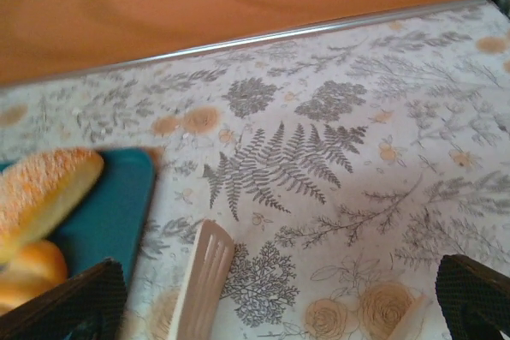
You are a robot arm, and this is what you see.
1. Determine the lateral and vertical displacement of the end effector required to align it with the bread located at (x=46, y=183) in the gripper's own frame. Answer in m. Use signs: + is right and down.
(-0.183, 0.060)
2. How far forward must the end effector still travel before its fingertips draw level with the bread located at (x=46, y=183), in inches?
6.1
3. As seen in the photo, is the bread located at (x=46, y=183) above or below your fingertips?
above
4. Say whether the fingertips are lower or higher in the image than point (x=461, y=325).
higher
